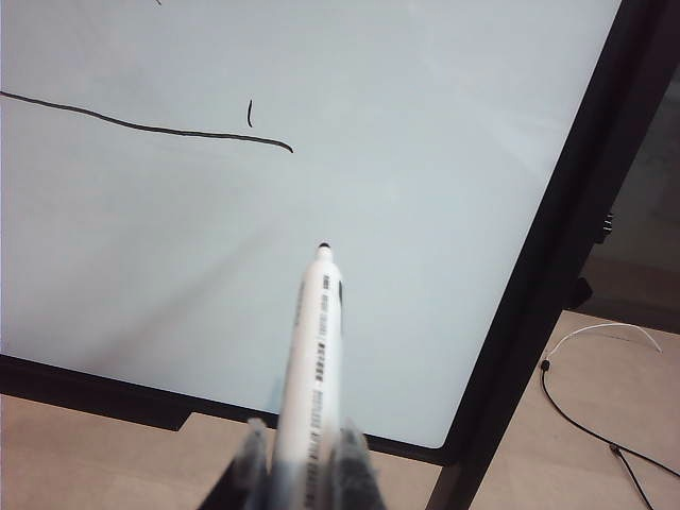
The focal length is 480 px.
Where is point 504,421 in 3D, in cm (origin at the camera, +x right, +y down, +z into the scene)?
(12.3, 13.1, 37.8)

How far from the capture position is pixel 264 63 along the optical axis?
0.296m

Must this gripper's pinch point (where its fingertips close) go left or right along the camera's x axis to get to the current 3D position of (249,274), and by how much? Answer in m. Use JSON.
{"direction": "left", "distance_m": 0.064}

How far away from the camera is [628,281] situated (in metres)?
2.150

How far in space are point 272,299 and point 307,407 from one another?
0.270 m

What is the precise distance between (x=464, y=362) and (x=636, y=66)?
0.743 ft

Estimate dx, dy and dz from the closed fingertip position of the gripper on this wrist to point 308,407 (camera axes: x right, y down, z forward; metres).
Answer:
(0.001, -0.005, 0.007)

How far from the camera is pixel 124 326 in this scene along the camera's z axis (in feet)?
1.293

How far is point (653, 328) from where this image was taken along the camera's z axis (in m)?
2.272

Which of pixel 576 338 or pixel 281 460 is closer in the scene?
pixel 281 460

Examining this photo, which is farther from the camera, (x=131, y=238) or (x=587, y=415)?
(x=587, y=415)

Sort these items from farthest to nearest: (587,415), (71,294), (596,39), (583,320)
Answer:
(583,320)
(587,415)
(71,294)
(596,39)

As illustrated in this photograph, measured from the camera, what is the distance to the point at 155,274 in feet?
1.214

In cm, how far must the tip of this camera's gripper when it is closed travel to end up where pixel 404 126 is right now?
24.2

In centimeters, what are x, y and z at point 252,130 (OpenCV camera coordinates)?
(-6.1, -8.0, 31.4)

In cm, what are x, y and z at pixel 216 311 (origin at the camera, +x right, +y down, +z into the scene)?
(-10.2, 4.6, 37.9)

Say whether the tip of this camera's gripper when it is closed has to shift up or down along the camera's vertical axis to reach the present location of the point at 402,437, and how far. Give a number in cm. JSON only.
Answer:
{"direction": "down", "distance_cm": 11.9}

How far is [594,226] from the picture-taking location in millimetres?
303

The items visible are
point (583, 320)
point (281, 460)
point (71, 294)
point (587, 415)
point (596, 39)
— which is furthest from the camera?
point (583, 320)

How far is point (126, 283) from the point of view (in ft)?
1.234

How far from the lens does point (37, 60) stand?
1.014 feet

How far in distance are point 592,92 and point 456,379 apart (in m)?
0.224

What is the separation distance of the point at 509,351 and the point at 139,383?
0.306 m

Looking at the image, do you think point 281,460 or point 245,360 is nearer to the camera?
point 281,460

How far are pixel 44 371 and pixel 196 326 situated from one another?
0.492ft

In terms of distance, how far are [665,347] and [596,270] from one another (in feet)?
1.683

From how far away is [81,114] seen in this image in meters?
0.322
